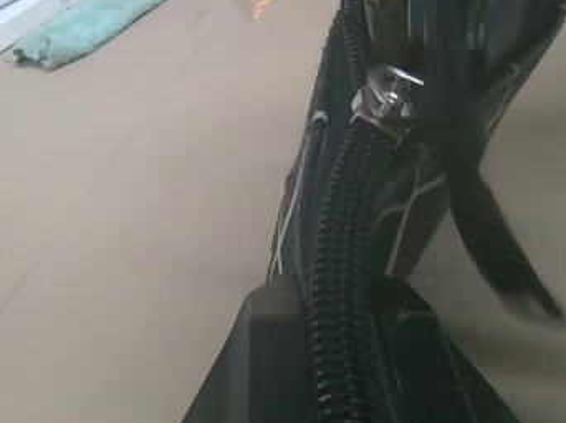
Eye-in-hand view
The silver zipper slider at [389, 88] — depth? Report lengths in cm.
8.7 cm.

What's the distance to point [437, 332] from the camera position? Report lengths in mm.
71 mm.

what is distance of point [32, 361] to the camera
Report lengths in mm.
250 mm.

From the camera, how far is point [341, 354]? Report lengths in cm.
6.6 cm.

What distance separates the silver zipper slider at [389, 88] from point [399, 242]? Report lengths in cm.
2.3 cm.

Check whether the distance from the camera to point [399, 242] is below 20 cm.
Yes.

